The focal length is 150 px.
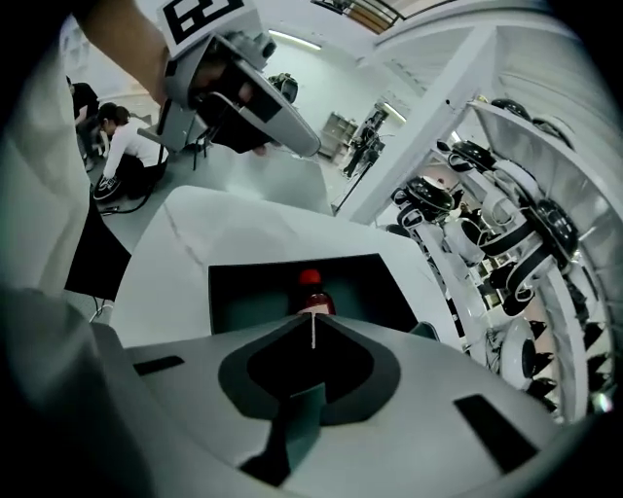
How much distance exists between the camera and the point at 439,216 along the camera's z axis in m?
0.83

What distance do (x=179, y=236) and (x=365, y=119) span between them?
17.154 ft

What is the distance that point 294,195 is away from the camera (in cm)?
178.3

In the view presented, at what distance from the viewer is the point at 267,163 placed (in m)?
1.97

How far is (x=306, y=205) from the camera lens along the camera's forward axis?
1.78m

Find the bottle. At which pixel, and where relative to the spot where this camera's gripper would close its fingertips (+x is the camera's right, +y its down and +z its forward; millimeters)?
(310,292), offset (4, 4, 62)

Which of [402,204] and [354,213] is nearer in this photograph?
[402,204]

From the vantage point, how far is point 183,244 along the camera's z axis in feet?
0.54

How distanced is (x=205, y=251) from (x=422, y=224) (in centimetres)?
98.8

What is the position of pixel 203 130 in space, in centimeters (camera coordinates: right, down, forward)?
(-10.7, -11.1, 10.4)

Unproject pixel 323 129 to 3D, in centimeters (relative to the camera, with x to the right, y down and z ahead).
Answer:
(32.1, -337.0, 373.8)

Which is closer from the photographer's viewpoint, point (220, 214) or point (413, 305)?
point (220, 214)

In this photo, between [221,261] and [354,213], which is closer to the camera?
[221,261]

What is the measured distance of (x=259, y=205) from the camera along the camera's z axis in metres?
0.27

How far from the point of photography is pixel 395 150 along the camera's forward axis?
87.8cm

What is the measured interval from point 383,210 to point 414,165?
450mm

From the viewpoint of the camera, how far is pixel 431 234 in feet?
2.30

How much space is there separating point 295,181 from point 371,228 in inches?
73.07
